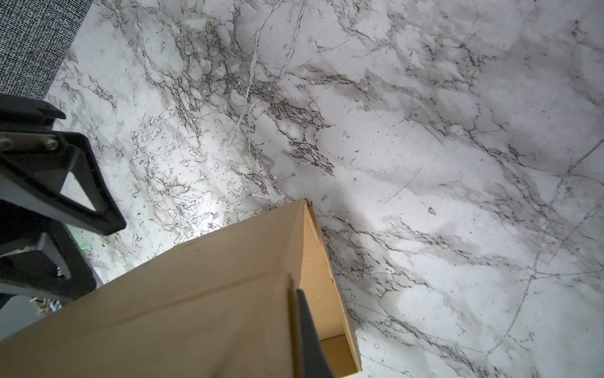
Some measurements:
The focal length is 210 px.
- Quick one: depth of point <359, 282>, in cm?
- 24.9 centimeters or so.
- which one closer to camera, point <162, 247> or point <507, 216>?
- Point <507, 216> is nearer.
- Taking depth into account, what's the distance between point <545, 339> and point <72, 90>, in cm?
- Close to 76.6 centimeters.
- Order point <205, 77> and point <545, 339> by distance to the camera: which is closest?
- Point <545, 339> is closer.
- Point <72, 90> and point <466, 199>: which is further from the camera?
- point <72, 90>
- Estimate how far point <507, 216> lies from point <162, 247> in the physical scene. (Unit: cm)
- I'd say 44.3 centimeters.
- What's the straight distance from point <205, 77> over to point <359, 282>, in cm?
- About 34.4 centimeters apart.
